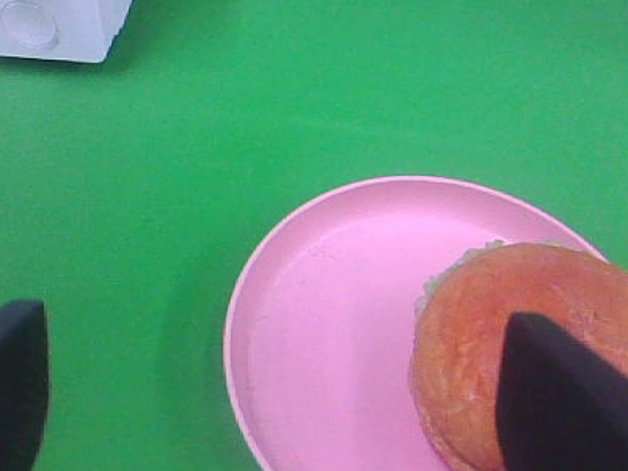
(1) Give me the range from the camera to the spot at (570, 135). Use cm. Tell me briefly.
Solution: Around 51.6 cm.
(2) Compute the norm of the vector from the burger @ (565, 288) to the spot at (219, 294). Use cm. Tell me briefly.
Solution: It comes to 18.4 cm.
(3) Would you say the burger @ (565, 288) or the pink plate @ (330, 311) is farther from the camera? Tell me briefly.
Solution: The pink plate lies farther out.
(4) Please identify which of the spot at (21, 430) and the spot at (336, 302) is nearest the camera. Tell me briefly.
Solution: Closer: the spot at (21, 430)
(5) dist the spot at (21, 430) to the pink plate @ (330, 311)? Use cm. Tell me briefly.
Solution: They're about 30.7 cm apart.
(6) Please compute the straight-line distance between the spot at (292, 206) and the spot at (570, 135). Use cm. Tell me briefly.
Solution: Just about 19.3 cm.
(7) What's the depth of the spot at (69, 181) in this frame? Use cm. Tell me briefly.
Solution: Estimated at 46.3 cm.
